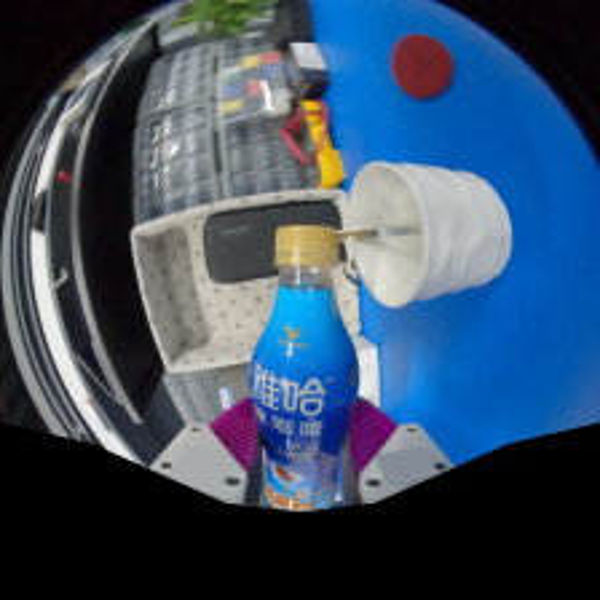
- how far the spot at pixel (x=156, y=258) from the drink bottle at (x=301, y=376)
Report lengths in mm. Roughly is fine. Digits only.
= 382
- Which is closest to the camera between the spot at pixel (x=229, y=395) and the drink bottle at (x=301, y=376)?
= drink bottle at (x=301, y=376)
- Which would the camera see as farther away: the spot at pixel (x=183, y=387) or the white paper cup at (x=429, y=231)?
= spot at pixel (x=183, y=387)
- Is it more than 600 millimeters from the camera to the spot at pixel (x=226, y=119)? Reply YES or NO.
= NO
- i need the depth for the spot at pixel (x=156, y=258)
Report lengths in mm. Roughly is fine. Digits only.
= 350
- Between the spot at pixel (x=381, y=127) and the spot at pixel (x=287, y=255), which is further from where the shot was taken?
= spot at pixel (x=381, y=127)
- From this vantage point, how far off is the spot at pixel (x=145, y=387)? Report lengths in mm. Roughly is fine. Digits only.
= 384
